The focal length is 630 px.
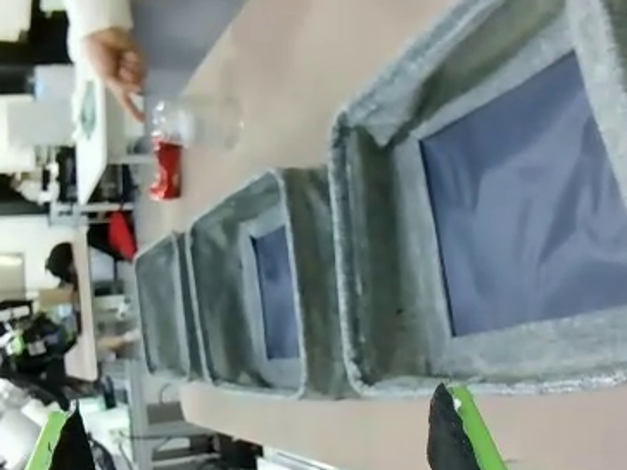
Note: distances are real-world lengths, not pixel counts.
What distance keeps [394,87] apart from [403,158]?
0.087 m

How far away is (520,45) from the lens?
0.385 metres

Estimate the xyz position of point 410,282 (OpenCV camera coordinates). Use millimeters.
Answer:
(79, 38, 507)

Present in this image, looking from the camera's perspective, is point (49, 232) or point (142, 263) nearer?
point (142, 263)

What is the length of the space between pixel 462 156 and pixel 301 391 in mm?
247

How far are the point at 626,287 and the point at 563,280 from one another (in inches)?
1.94

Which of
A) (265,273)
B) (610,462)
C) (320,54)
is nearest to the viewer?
(610,462)

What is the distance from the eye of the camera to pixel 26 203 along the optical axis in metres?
5.605

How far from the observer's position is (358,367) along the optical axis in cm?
46.5

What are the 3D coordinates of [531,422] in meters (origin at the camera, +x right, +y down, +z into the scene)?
(0.154, 0.128, 0.410)

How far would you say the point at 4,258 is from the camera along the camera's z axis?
17.772ft

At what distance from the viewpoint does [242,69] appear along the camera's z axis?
850 millimetres

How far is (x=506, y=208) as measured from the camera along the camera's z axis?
1.393 feet

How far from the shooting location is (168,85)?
4323mm

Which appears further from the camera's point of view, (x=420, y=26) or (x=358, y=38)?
(x=358, y=38)

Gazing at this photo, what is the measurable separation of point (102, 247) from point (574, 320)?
234.85 inches

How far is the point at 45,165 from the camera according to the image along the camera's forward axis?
550.1cm

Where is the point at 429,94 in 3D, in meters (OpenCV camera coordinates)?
(0.085, -0.102, 0.447)

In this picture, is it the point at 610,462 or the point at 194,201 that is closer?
the point at 610,462

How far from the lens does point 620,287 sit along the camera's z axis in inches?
13.39

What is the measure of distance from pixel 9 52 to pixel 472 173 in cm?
615.0

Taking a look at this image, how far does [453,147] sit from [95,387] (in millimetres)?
2414

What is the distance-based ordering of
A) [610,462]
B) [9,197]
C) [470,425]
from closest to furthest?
[470,425] → [610,462] → [9,197]
